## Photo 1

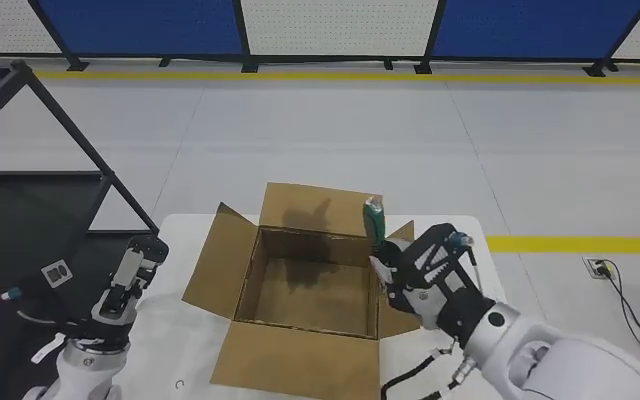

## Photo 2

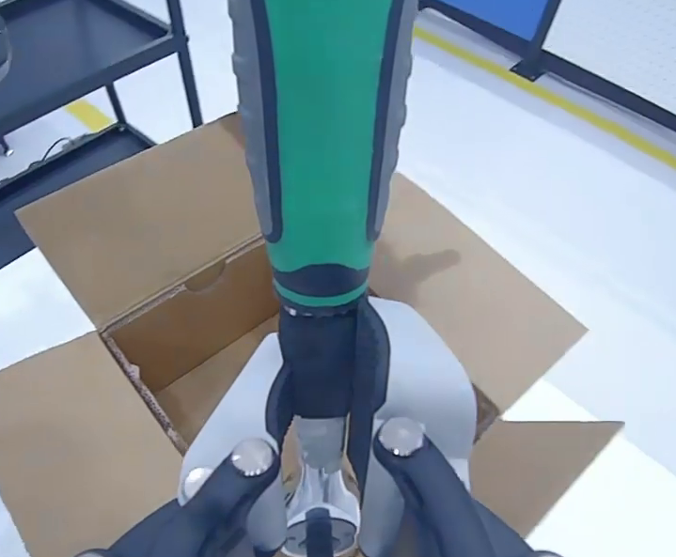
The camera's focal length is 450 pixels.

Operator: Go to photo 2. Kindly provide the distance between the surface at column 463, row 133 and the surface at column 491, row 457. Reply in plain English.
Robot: Going straight from the surface at column 463, row 133 to the surface at column 491, row 457 covers 5.8 feet.
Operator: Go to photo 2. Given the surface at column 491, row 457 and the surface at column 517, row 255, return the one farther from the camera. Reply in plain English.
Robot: For the surface at column 491, row 457 versus the surface at column 517, row 255, the deeper object is the surface at column 517, row 255.
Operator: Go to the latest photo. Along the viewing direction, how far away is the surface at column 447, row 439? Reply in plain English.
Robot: The surface at column 447, row 439 has a depth from the camera of 0.3 feet.
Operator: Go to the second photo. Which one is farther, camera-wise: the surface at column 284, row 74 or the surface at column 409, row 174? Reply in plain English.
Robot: Between the surface at column 284, row 74 and the surface at column 409, row 174, the more distant from the lens is the surface at column 409, row 174.
